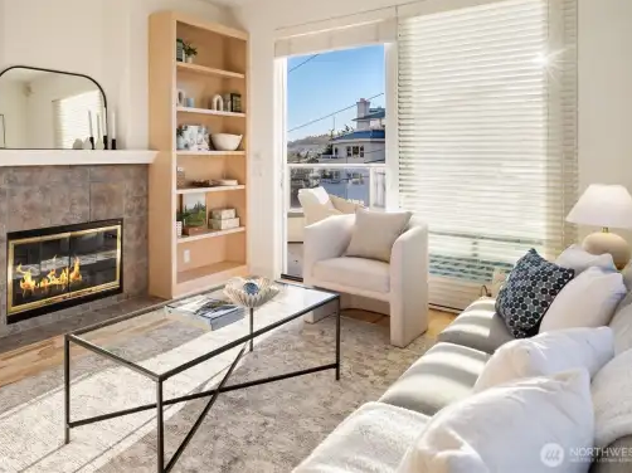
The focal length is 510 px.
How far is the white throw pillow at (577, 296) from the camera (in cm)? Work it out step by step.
Edges: (540, 332), (622, 275)
Real span ≈ 36.3 cm
Span in the image = sqrt((622 - 540)^2 + (332 - 275)^2) = 100 px
Depth = focal length * real span / span in the image = 510 * 36.3 / 100 = 185.1 cm
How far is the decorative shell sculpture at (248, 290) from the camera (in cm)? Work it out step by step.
Edges: (223, 291), (279, 291)
Real span ≈ 29.1 cm
Span in the image = 279 - 223 = 56 px
Depth = focal length * real span / span in the image = 510 * 29.1 / 56 = 265.0 cm
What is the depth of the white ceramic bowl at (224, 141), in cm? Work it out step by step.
Edges: (211, 138), (242, 138)
Real span ≈ 30.5 cm
Span in the image = 242 - 211 = 31 px
Depth = focal length * real span / span in the image = 510 * 30.5 / 31 = 501.8 cm
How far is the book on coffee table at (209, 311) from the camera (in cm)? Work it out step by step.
Edges: (166, 306), (242, 319)
Real span ≈ 38.5 cm
Span in the image = sqrt((242 - 166)^2 + (319 - 306)^2) = 77 px
Depth = focal length * real span / span in the image = 510 * 38.5 / 77 = 255.0 cm
